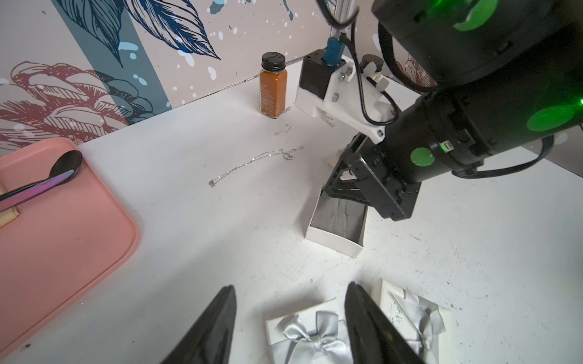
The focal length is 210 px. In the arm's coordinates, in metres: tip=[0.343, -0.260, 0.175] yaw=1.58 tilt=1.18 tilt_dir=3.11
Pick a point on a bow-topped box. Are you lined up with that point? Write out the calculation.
Bow-topped box: pixel (308, 333)
Going straight down, the gripper lands at: (279, 329)
Error right in the image ~ 0.027 m
Error up in the image ~ -0.003 m
Image right, in the arm's axes = (cos(yaw), sin(yaw)) = (cos(1.58), sin(1.58)) = (-0.009, 1.000)
Image up, in the arm's axes = (-sin(yaw), cos(yaw)) = (-1.000, -0.009)
Move = error right * image right + error up * image up = 0.027 * (-0.009, 1.000) + (-0.003) * (-1.000, -0.009) = (0.003, 0.027) m
New position = tip + move = (0.343, -0.260) + (0.003, 0.027) = (0.346, -0.233) m
Length of the move = sqrt(0.003**2 + 0.027**2) = 0.027 m
Lined up (within 0.02 m)? 0.027 >= 0.02, so no
